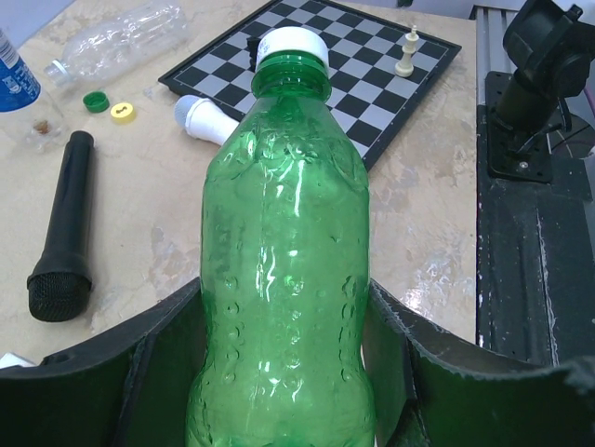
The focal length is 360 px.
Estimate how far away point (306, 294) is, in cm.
10.3
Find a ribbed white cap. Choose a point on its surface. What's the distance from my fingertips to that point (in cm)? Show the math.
Where the fingertips would meet: pixel (283, 286), depth ≈ 14.8 cm
Ribbed white cap: pixel (288, 37), depth ≈ 13.7 cm
Forward = object depth − fingertip depth = 13.7 − 14.8 = -1.1 cm
Right of the fingertips ≈ 0.3 cm
Down from the fingertips ≈ -9.6 cm
Distance = √(forward² + right² + down²) = √((-1.1)² + 0.3² + (-9.6)²) = 9.7 cm
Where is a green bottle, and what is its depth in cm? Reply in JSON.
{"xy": [282, 381], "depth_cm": 9.7}
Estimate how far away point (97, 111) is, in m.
0.48
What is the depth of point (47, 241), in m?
0.34
